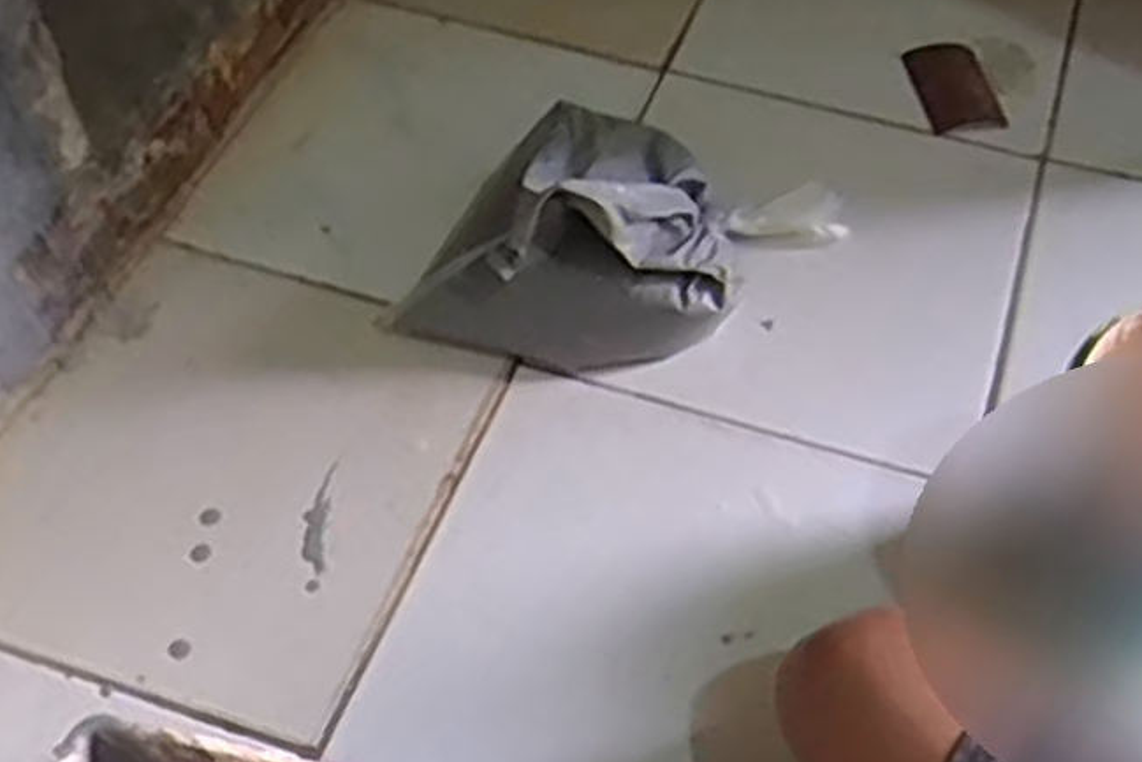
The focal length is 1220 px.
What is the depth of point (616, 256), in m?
0.803
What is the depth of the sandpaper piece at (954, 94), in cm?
106.2
